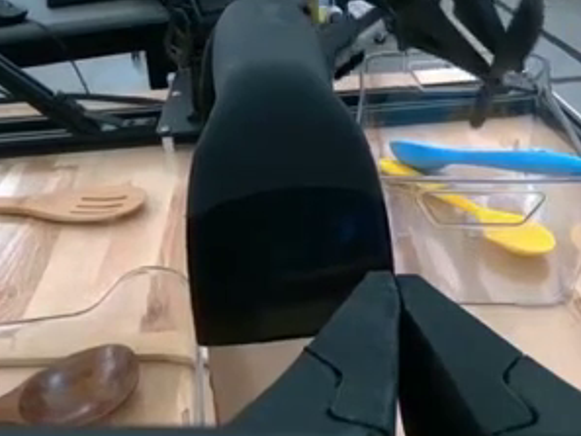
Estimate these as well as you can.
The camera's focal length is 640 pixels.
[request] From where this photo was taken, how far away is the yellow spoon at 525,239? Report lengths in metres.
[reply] Approximately 0.416 m.
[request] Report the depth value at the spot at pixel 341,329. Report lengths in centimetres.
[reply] Approximately 8.1 cm.
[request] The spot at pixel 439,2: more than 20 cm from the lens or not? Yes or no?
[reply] Yes.
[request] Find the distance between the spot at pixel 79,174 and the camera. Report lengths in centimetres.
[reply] Approximately 65.6 cm.
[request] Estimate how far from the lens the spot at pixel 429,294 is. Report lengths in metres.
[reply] Approximately 0.093 m.
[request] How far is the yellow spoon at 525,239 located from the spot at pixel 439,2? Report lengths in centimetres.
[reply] Approximately 16.6 cm.
